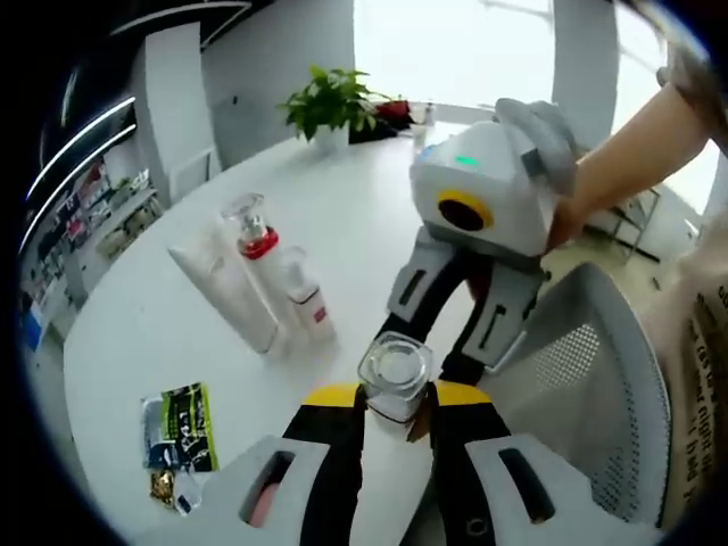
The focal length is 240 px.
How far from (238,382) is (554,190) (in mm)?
334

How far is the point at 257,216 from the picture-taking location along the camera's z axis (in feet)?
0.62

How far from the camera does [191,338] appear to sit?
10.43 inches

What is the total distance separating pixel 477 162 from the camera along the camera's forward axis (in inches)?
3.28

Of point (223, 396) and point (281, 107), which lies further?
point (281, 107)

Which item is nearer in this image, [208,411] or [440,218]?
[440,218]

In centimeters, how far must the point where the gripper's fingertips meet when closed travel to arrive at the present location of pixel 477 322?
5.9

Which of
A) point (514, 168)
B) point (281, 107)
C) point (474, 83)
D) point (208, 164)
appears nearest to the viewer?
point (514, 168)

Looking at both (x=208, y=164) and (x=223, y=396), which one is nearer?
(x=223, y=396)

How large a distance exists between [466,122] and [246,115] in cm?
247.8

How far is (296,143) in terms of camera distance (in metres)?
1.07

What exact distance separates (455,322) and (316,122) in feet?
2.64

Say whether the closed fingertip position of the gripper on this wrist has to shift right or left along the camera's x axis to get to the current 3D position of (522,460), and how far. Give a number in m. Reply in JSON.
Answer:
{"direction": "right", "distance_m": 0.040}

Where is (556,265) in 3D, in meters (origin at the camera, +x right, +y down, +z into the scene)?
(1.164, -0.102, 1.373)

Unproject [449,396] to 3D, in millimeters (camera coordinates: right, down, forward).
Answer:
(27, 50, 93)

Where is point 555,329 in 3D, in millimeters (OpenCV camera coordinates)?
(141, 41, 165)

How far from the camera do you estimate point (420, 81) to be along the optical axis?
5.090 ft

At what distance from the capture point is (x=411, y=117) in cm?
120.2

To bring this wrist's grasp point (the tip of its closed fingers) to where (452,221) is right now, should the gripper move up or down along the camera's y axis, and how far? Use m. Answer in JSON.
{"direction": "up", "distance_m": 0.079}

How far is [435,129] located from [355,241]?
1.19m

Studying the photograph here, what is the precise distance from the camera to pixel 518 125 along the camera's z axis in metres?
0.08

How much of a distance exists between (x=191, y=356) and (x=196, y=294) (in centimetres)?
13.5

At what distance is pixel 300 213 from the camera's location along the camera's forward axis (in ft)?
1.61

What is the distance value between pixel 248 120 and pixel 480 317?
3.23 metres

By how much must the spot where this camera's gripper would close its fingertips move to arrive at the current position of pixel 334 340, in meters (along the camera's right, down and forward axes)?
(-0.060, 0.020, 0.147)

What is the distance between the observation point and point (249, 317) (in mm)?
194

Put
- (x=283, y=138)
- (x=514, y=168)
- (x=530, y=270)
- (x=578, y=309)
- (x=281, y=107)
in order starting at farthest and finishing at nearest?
(x=283, y=138)
(x=281, y=107)
(x=578, y=309)
(x=530, y=270)
(x=514, y=168)
